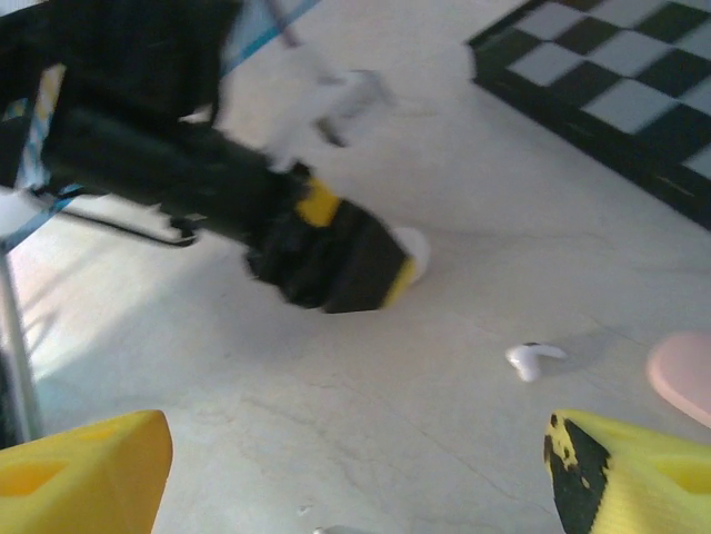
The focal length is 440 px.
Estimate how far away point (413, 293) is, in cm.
33.0
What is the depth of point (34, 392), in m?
0.417
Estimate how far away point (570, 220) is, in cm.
31.6
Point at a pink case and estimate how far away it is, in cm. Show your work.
Location: (684, 373)
Edge pixels: (678, 333), (678, 408)
Apparent size = 408 − 333 = 75 px
Actual size ≈ 4.0 cm
Distance = focal length × actual size ÷ apparent size = 440 × 4.0 ÷ 75 = 23.5 cm
